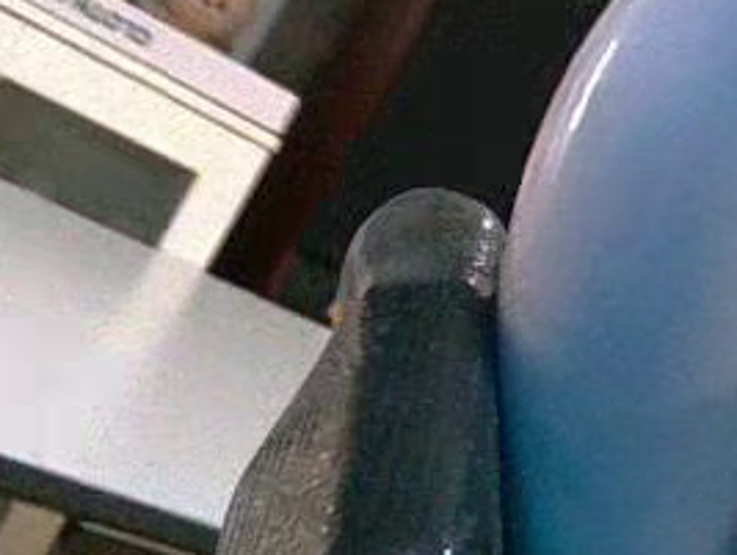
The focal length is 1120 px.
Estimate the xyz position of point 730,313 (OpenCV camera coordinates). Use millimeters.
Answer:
(21, 2, 63)

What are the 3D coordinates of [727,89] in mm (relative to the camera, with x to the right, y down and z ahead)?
(20, -10, 59)

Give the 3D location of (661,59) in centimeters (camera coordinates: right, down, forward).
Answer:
(1.6, -1.2, 5.8)

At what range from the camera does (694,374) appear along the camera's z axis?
65 millimetres

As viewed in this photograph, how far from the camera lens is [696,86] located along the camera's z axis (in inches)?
2.31

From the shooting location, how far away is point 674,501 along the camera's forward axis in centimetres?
7.0

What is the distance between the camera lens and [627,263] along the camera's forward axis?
6.4cm

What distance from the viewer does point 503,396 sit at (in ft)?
0.232

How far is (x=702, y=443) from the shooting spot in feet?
0.221

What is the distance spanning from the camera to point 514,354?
69 millimetres

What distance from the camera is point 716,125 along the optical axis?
5.9cm

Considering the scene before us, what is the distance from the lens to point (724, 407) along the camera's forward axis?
6.6 cm
